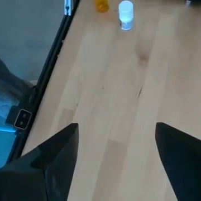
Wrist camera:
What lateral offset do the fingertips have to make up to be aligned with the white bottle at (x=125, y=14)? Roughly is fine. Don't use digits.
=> forty millimetres to the right
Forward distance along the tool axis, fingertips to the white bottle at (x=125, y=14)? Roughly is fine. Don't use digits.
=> three hundred seventy-three millimetres
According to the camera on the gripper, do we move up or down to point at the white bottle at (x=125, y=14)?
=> up
